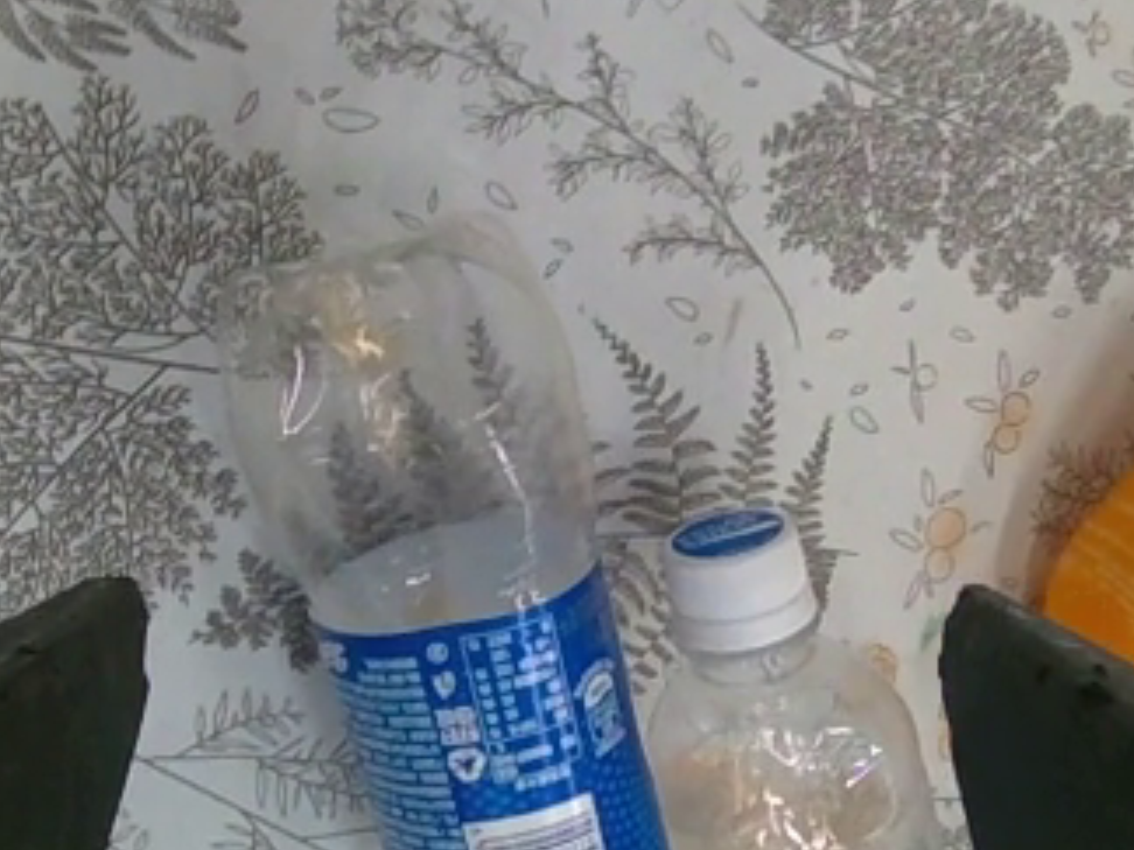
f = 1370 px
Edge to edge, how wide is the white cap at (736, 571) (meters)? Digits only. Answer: 0.029
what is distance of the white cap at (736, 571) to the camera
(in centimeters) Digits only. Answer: 28.1
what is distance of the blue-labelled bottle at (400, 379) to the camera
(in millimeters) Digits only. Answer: 287
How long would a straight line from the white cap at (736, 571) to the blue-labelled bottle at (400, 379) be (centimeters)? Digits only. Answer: 8.0
